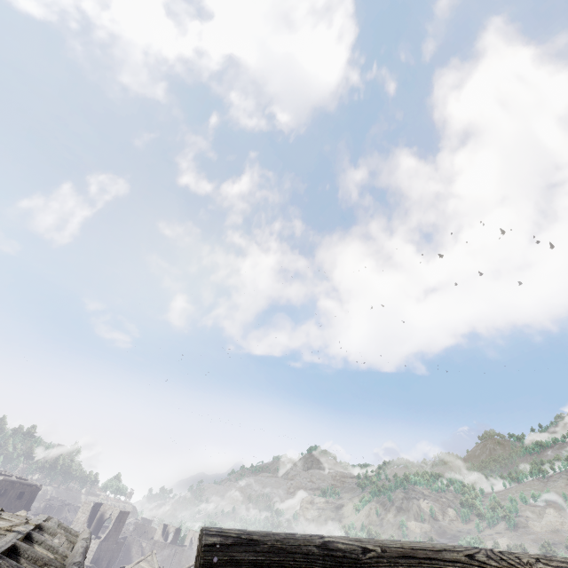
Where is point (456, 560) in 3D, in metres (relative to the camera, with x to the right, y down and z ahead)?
(1.77, 2.83, 2.91)

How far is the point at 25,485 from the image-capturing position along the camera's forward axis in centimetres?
3991

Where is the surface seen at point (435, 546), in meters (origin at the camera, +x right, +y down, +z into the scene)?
(1.60, 2.78, 3.01)

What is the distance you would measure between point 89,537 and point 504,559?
1640cm

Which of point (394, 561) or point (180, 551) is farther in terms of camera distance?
point (180, 551)

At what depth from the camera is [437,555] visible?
2896 millimetres

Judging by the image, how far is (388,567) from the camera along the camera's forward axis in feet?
8.70

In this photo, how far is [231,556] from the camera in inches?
91.8

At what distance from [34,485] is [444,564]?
194 feet

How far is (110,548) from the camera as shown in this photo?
48.2 meters

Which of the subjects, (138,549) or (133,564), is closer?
(133,564)

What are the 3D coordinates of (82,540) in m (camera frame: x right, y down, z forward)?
(-8.23, 10.52, 11.62)

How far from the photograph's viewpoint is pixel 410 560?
2764 millimetres

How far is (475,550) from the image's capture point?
3.09 metres

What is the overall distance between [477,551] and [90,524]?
72.2 m

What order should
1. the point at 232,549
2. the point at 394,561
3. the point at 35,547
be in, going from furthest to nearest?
1. the point at 35,547
2. the point at 394,561
3. the point at 232,549

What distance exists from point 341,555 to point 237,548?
98 cm

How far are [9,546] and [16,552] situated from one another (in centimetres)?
84

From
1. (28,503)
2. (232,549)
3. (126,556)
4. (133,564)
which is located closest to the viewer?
(232,549)

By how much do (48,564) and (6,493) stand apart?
152 ft

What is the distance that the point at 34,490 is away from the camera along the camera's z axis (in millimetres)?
42406

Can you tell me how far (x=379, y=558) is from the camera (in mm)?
2686

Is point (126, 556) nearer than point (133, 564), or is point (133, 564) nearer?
point (133, 564)
